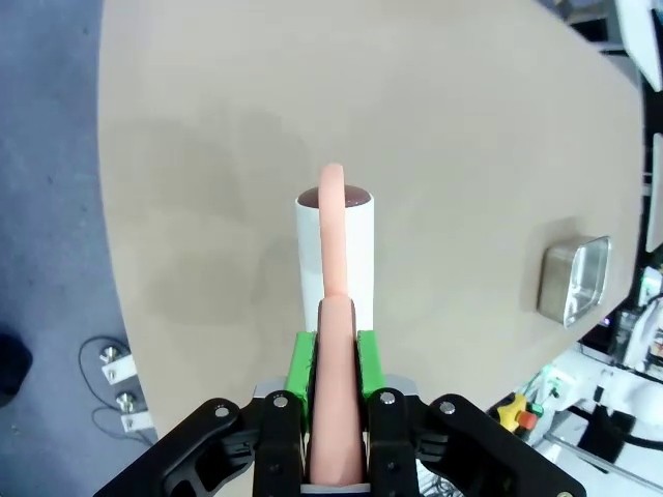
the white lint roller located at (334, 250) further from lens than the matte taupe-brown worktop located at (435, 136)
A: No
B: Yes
A: No
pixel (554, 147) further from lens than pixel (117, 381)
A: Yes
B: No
B: No
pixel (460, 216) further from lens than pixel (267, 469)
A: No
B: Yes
B: Yes
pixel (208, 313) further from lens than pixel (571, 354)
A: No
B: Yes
A: No
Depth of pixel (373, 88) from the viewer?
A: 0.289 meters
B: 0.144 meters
A: 0.289 meters
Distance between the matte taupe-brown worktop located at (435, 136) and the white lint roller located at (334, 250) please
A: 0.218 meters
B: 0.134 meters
A: 0.218 meters
